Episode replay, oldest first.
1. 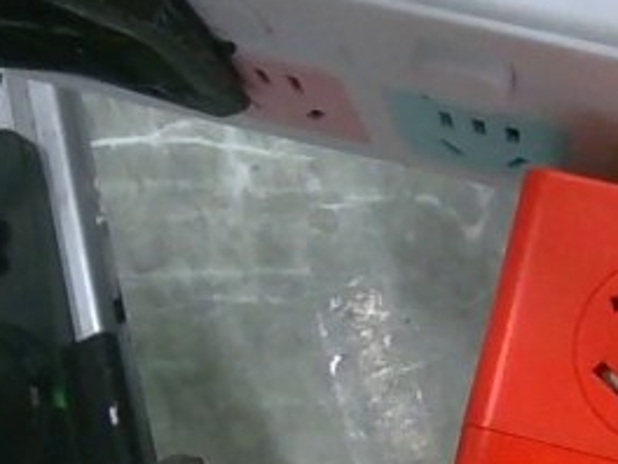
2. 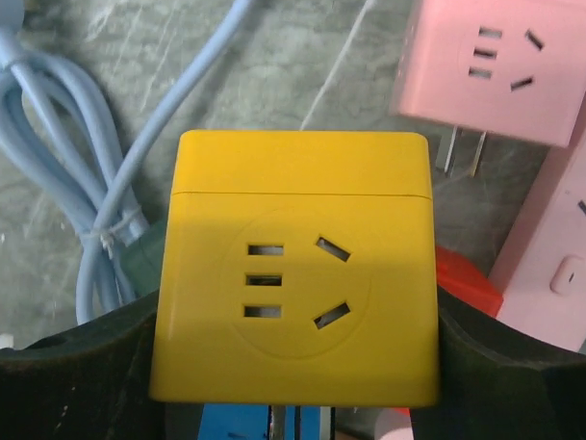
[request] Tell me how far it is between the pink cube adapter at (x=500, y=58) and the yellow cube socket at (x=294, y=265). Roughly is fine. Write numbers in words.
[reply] ten centimetres
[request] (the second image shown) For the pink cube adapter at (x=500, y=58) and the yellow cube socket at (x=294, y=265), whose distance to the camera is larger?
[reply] the pink cube adapter
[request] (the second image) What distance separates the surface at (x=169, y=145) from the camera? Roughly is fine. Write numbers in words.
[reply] twenty-one centimetres
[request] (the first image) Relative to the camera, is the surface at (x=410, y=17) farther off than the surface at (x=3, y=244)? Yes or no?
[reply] no
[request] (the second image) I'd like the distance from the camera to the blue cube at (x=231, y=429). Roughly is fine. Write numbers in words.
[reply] eighteen centimetres
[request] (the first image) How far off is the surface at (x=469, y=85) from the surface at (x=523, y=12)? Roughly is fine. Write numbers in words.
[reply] two centimetres
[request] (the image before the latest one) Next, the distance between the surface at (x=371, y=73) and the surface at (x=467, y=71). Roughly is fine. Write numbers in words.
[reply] two centimetres
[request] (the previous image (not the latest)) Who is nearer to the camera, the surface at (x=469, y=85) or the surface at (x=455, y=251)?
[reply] the surface at (x=469, y=85)
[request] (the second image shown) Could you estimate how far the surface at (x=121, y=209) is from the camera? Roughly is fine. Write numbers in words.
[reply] twenty centimetres
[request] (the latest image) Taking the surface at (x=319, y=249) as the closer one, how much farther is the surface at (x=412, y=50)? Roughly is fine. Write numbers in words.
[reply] five centimetres
